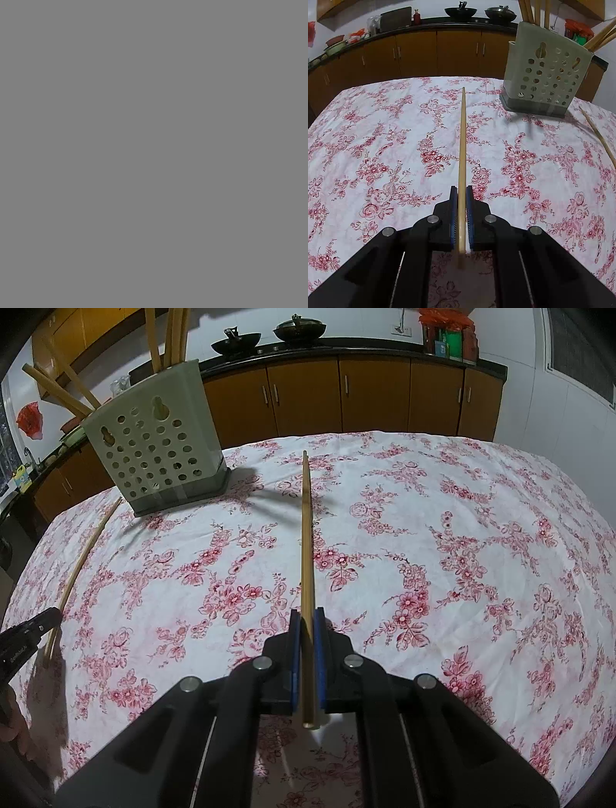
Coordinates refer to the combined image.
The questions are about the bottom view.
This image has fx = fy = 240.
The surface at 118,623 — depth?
About 141 mm from the camera.

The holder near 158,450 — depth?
About 181 mm from the camera.

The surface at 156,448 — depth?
About 179 mm from the camera.

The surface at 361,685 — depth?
About 63 mm from the camera.

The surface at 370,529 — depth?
About 179 mm from the camera.

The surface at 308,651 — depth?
About 109 mm from the camera.

